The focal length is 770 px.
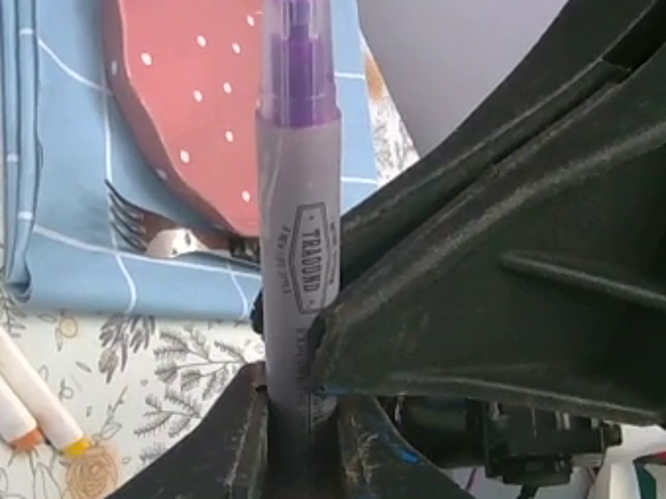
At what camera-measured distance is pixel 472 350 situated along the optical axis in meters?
0.123

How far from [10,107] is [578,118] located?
0.262 m

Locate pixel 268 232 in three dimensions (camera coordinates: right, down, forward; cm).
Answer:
(-0.9, -0.2, 10.3)

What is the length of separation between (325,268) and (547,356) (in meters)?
0.050

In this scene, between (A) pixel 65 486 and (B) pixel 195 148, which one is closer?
(A) pixel 65 486

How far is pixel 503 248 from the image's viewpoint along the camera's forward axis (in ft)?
0.389

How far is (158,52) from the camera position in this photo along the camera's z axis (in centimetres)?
40.1

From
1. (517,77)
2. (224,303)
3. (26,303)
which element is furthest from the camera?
(224,303)

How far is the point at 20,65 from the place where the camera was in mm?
324

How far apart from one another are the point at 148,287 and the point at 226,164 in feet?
0.337

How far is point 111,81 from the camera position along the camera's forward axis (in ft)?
1.222

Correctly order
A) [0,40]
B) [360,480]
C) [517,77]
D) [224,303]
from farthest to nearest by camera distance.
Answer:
[224,303] > [0,40] > [517,77] > [360,480]

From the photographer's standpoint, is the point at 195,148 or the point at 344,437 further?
the point at 195,148

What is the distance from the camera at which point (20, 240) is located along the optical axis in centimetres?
30.4

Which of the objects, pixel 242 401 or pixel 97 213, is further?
pixel 97 213

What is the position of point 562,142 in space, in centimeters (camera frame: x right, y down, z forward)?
(3.6, -1.7, 12.4)

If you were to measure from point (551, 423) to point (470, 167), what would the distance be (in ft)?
1.236

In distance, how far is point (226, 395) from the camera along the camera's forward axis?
0.124m

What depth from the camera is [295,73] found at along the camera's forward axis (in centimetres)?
9.1

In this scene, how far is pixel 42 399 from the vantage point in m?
0.296

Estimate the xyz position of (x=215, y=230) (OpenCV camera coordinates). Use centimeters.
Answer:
(-6.3, -1.0, 41.3)

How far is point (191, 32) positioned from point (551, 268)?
0.349 metres
